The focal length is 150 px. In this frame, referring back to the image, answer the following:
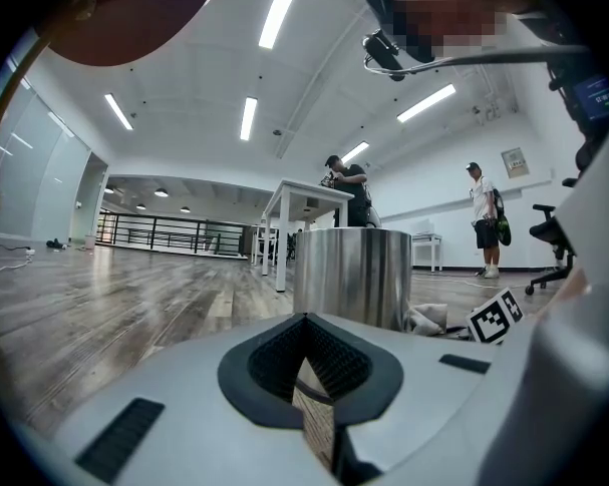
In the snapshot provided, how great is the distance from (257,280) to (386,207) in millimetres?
4262

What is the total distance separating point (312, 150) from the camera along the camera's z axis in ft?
13.742

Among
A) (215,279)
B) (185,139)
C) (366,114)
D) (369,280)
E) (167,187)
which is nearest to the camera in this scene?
(369,280)

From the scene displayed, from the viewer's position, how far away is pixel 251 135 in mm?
3608

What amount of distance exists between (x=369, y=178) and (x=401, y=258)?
17.798 ft

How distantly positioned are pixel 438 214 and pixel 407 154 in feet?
6.218

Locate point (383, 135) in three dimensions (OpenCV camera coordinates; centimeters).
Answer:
(205.6, -278.3, 317.5)

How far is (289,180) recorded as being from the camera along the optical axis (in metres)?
0.966

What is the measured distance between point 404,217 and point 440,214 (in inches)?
38.72

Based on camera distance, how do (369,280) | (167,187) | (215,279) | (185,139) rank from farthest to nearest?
(167,187) > (185,139) > (215,279) > (369,280)

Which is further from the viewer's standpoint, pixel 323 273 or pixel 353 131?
pixel 353 131

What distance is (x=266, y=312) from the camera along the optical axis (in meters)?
0.587

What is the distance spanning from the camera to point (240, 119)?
2954 millimetres

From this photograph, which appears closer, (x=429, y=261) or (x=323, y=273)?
(x=323, y=273)

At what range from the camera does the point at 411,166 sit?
3319 millimetres

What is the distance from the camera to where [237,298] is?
735mm

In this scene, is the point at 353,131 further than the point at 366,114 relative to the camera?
Yes

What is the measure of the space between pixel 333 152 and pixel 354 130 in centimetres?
102.4

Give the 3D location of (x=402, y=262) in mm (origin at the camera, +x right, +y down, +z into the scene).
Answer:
(144, 28, 199)

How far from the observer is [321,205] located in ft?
4.209

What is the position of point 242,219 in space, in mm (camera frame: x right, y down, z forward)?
(-2362, -880, 5469)

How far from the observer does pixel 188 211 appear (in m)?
5.070

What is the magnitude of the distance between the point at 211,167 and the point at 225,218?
207.1 centimetres
